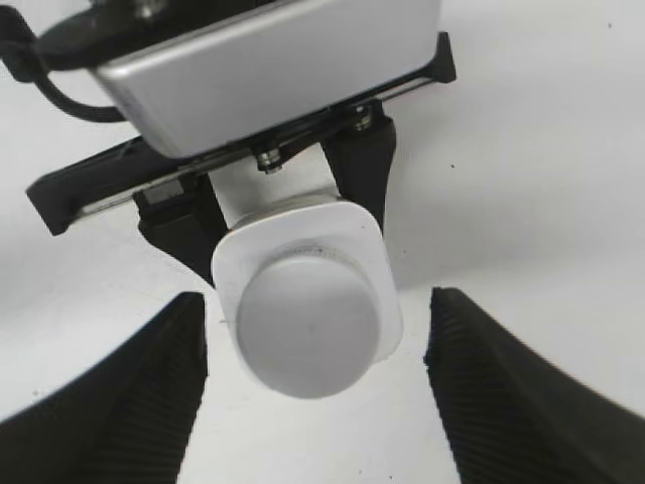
The cap located at (307,333) sits 5.2 inches from the camera.
To grasp the cap located at (307,333), the gripper must open about 1.5 inches.
